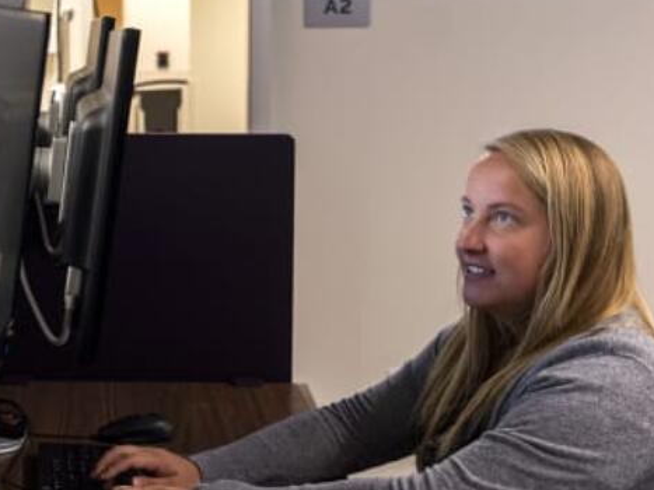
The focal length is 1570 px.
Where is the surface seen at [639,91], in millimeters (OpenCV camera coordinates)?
(778, -386, 4060)

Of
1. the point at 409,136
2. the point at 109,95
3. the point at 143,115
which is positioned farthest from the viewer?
the point at 143,115

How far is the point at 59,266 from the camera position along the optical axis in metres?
2.52

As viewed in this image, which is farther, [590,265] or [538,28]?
[538,28]

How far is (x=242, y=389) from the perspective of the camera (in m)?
2.56

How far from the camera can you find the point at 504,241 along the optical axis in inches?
77.9

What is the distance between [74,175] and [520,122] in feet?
7.52

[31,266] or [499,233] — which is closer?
[499,233]

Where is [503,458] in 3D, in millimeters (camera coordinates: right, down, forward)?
(188, 230, 1731)

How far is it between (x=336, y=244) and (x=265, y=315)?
1.42m

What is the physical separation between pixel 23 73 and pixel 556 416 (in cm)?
68

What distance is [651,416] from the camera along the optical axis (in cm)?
177

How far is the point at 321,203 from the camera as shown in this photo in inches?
158

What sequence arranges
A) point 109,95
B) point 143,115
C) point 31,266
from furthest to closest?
point 143,115, point 31,266, point 109,95

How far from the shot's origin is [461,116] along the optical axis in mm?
4014

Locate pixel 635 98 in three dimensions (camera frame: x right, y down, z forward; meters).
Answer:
(0.77, -0.37, 4.06)

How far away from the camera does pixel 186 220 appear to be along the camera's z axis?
2603 millimetres

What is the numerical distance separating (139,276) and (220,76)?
540 centimetres

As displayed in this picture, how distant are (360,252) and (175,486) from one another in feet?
7.37

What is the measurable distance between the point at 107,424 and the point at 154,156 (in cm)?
55

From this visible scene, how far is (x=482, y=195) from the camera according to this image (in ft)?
6.60

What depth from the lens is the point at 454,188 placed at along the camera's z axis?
159 inches

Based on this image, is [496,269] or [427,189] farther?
[427,189]
